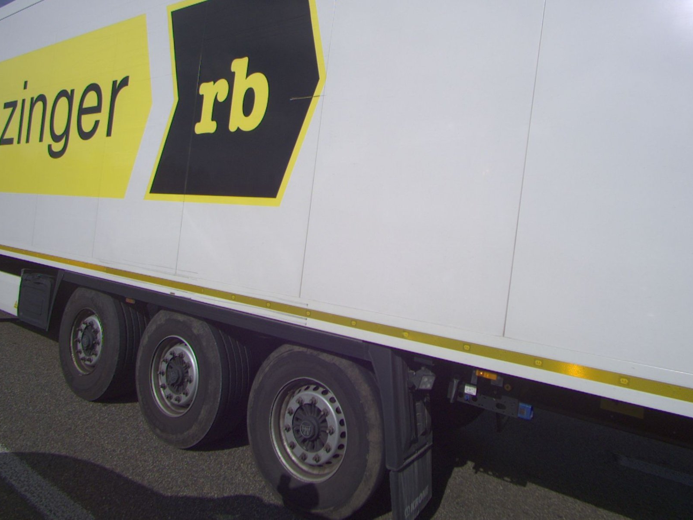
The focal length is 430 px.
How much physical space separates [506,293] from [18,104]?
17.9 feet

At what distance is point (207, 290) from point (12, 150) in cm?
359

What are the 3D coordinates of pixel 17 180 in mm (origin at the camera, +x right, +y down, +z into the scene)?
(-3556, -820, 4822)

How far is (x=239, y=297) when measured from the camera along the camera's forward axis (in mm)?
2800

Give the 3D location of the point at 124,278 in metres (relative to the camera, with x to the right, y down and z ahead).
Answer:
(-1.80, 0.15, 3.56)

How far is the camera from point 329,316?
2575mm

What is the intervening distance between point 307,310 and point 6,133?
187 inches

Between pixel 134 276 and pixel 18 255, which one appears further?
pixel 18 255

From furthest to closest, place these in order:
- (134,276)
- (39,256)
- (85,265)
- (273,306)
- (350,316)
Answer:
(39,256) > (85,265) > (134,276) > (273,306) > (350,316)

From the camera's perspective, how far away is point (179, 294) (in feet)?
11.3

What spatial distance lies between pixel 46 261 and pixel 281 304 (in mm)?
3251

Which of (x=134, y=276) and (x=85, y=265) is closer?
(x=134, y=276)

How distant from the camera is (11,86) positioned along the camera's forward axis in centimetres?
507

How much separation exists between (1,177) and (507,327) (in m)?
5.76

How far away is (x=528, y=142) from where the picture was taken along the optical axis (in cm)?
191

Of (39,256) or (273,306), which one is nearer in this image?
(273,306)

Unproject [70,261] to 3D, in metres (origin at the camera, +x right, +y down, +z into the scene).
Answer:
(-2.59, 0.02, 4.15)

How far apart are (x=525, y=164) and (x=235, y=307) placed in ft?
7.16

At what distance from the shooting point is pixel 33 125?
473 cm

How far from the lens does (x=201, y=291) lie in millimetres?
3073

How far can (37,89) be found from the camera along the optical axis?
4712 millimetres

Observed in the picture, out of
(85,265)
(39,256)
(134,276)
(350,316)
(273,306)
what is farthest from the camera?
(39,256)

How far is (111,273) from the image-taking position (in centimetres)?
370
